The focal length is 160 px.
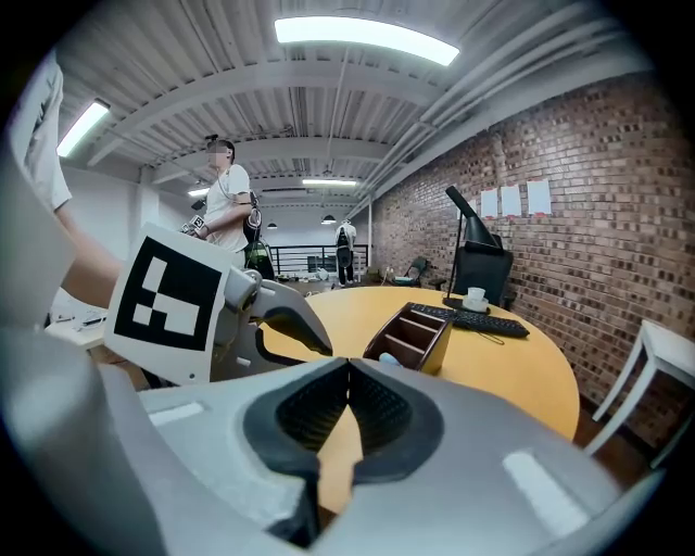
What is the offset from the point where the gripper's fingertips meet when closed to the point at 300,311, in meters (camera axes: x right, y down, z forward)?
(-0.048, -0.013, 0.070)

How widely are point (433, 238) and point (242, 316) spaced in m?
2.743

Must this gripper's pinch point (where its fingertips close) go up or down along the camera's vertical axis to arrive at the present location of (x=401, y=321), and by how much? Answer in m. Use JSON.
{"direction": "down", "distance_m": 0.045}

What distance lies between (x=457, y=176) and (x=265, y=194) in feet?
15.772

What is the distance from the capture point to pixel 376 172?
3.250 meters

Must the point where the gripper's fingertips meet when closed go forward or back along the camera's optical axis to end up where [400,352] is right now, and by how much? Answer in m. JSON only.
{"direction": "forward", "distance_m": 0.172}

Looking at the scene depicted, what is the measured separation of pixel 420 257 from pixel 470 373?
2.664 m

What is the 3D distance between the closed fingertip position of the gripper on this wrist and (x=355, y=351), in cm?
32.1

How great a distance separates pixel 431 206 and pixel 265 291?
2.844 m

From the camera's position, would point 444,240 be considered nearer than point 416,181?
Yes

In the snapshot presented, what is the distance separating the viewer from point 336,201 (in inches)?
190.68

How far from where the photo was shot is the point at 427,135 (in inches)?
69.64

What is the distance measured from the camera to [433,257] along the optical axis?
95.10 inches

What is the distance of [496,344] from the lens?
36.1cm

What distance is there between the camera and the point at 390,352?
0.297 m

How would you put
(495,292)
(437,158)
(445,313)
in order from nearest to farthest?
(445,313) → (495,292) → (437,158)

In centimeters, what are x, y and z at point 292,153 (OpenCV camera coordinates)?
(-100.0, -214.9, 242.5)

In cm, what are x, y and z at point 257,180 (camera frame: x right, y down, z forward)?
(-255.0, -264.1, 386.7)

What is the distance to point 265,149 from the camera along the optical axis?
231.6 centimetres

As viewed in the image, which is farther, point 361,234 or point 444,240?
point 361,234

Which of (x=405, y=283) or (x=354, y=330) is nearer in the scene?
(x=354, y=330)

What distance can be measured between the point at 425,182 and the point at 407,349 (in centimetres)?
299.8

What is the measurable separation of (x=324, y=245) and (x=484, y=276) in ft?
14.011

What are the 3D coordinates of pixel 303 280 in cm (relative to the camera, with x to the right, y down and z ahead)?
(-126.1, 14.5, 441.1)

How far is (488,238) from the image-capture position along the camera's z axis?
20.91 inches

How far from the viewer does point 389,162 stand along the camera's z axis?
277.9 centimetres

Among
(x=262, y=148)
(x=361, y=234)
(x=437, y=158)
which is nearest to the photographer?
(x=437, y=158)
